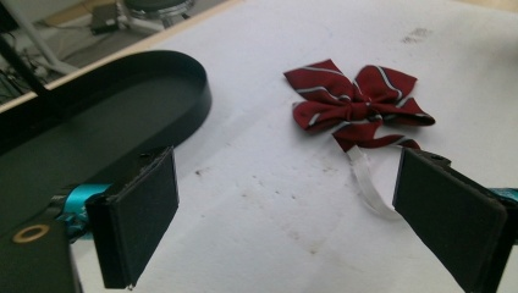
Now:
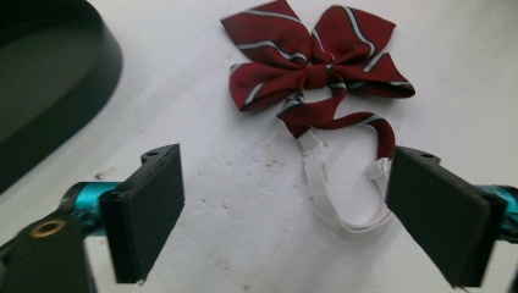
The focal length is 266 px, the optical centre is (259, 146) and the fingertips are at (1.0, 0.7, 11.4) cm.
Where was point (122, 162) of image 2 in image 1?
[215, 164]
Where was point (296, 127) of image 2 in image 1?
[345, 143]
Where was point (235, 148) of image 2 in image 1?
[298, 158]
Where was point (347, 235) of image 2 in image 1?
[389, 219]
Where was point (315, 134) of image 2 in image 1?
[360, 149]
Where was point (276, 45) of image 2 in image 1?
[327, 89]
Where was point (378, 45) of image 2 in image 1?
[404, 92]
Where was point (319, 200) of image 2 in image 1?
[366, 192]
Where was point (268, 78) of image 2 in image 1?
[322, 110]
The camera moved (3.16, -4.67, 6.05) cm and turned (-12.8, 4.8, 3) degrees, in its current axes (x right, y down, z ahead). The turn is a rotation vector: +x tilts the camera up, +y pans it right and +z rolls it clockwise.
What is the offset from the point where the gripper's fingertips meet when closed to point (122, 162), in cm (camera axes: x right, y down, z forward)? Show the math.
In image 1: (215, 164)
Lens distortion: small
With the camera's turn undone = (215, 164) rotated by (12.8, -4.8, -3) degrees = (191, 107)
Shift in x = 191 - 122 = 69 px
Pixels from centre = 191 - 259 = -68 px
Depth = (focal length * move right - pixels from centre * move ahead) / shift = (266 * 3.16 - (-68) * 6.05) / 69 = (840.56 - (-411.4)) / 69 = 1251.96 / 69 = 18.1 cm
Right of the camera = (x - centre x) * depth / focal length = (122 - 259) * 18.1 / 266 = -9.3 cm
Down from the camera = (y - centre y) * depth / focal length = (162 - 146) * 18.1 / 266 = 1.1 cm
From the fingertips = (right, down, depth) - fingertips = (-9.3, 1.1, 18.1) - (1.0, 0.7, 11.4) = (-10.3, 0.4, 6.7) cm
Would closing now pinch that exact spot? no
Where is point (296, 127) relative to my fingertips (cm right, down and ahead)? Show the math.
In image 1: (345, 143)
Lens distortion: small
With the camera's turn undone = (345, 143) rotated by (12.8, -4.8, -3) degrees = (321, 79)
Shift in y = 79 - 127 = -48 px
Pixels from centre = 79 - 146 = -67 px
Depth = (focal length * move down - pixels from centre * move ahead) / shift = (266 * (-4.67) - (-67) * 6.05) / (-48) = (-1242.22 - (-405.35)) / (-48) = -836.87 / (-48) = 17.4 cm
Right of the camera = (x - centre x) * depth / focal length = (296 - 259) * 17.4 / 266 = 2.4 cm
Down from the camera = (y - centre y) * depth / focal length = (127 - 146) * 17.4 / 266 = -1.2 cm
From the fingertips = (right, down, depth) - fingertips = (2.4, -1.2, 17.4) - (1.0, 0.7, 11.4) = (1.4, -1.9, 6.0) cm
Would closing now pinch that exact spot? no
